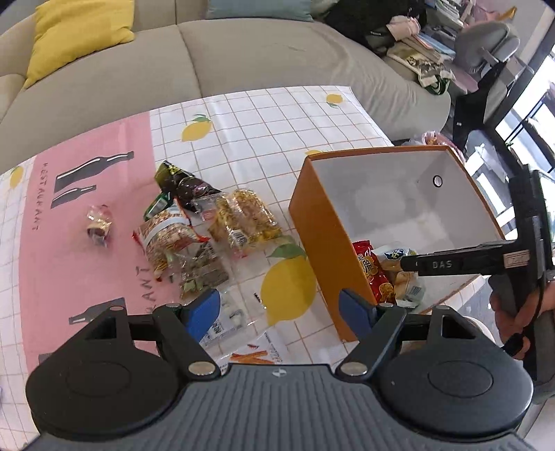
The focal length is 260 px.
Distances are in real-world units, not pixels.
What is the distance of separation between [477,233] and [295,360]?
14.28 inches

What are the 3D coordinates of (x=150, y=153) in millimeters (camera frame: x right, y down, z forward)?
(-222, -137, 395)

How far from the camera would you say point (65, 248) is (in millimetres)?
292

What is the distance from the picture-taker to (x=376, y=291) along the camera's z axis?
31.4 centimetres

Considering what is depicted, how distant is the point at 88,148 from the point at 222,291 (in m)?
0.386

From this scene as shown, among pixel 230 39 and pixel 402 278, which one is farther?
pixel 230 39

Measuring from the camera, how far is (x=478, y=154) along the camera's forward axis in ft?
4.435

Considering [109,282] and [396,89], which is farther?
[396,89]

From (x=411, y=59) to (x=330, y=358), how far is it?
1.047 meters

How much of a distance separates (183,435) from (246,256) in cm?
30.3

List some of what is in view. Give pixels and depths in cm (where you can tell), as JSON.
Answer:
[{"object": "small wrapped candy", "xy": [99, 226], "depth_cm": 29.2}, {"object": "nut packet", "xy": [166, 239], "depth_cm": 28.3}, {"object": "yellow cushion", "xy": [76, 31]}, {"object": "bench", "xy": [277, 115], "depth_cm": 48.6}, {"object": "dark wrapper", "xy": [185, 182], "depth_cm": 34.3}, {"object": "grey sofa", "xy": [242, 58], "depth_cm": 57.9}]

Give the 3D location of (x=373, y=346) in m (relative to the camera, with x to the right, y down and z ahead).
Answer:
(0.029, 0.035, 0.069)

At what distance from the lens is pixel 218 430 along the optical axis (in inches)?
1.58

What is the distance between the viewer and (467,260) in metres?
0.182

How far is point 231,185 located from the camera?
38.8 centimetres

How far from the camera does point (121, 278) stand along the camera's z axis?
295 millimetres

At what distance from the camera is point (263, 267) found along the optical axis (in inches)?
13.27

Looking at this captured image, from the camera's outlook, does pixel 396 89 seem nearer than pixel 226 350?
No
